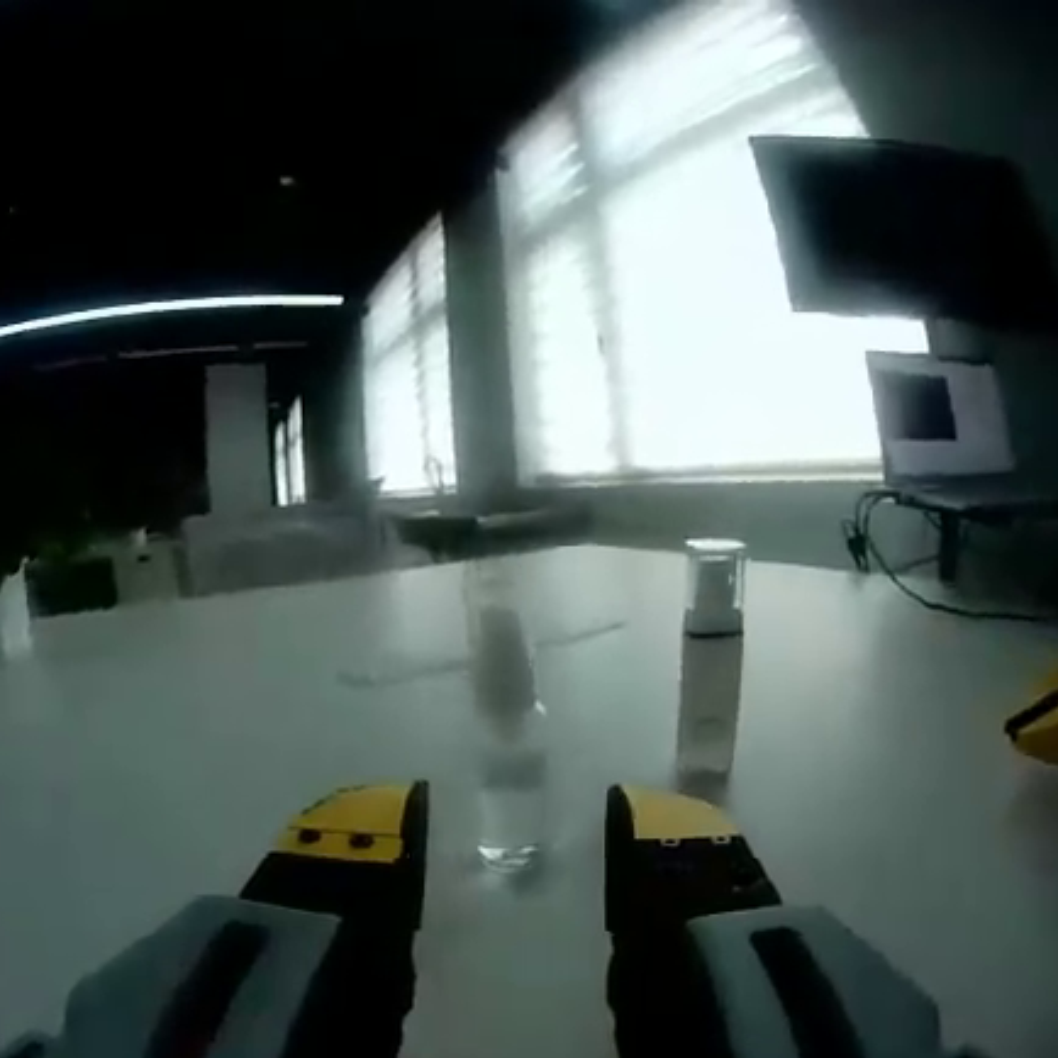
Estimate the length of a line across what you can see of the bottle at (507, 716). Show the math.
True size ≈ 2.4 cm
Opposite edges: (479, 718), (545, 715)
Apparent size = sqrt((545 - 479)^2 + (718 - 715)^2) = 66 px
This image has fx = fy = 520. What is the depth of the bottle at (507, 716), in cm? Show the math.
Depth = focal length * true size / apparent size = 520 * 2.4 / 66 = 18.9 cm
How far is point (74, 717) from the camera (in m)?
0.33
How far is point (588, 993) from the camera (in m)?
0.12
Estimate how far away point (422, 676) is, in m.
0.44
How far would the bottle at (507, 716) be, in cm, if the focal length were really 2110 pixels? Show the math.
Depth = focal length * true size / apparent size = 2110 * 2.4 / 66 = 76.7 cm
